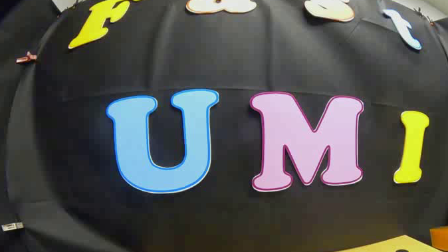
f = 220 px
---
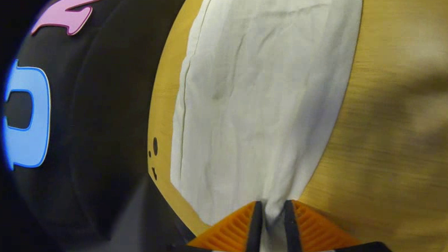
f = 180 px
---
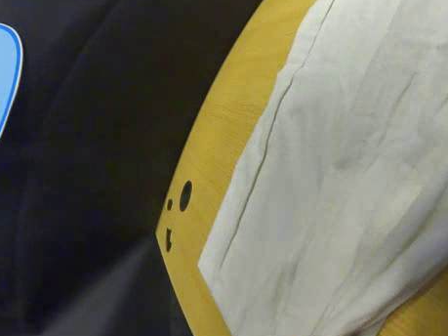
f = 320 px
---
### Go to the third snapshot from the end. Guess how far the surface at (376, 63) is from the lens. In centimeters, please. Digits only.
62.6

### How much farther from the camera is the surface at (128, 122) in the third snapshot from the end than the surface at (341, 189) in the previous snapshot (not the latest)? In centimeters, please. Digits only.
51.6

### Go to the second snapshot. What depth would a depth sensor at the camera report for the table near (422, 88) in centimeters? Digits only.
5.0

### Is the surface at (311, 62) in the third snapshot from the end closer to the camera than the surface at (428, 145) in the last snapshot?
nope

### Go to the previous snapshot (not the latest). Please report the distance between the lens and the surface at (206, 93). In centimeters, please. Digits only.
23.4

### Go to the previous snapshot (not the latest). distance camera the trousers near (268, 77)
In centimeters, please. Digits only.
14.8

